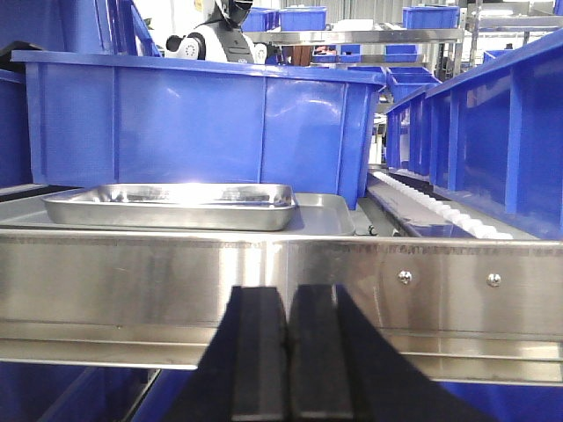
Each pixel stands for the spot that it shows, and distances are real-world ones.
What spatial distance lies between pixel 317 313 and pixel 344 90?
1.593 ft

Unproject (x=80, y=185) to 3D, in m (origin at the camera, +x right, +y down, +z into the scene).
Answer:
(-0.261, -0.014, 0.571)

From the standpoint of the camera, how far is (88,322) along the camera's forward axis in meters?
0.289

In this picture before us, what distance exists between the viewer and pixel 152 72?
0.544 metres

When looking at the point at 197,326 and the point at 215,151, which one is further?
the point at 215,151

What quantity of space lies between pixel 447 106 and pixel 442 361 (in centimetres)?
49.8

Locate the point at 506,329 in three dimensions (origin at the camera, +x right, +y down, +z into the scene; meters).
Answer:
(0.146, 0.086, 0.281)

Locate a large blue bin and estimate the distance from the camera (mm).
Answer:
(193, 122), 554 mm

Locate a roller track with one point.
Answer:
(431,207)

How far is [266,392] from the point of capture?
0.250 feet

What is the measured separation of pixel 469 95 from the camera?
0.578 m

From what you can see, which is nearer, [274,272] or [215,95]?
[274,272]

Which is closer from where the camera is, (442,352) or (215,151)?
(442,352)

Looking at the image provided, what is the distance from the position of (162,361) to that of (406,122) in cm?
88.0

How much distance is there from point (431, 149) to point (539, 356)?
1.721 ft

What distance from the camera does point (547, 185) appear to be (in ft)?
1.241

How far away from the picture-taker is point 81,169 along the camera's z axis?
0.569 m

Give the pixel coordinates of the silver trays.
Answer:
(171, 205)

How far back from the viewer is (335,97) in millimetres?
552

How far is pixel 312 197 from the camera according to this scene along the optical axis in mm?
562
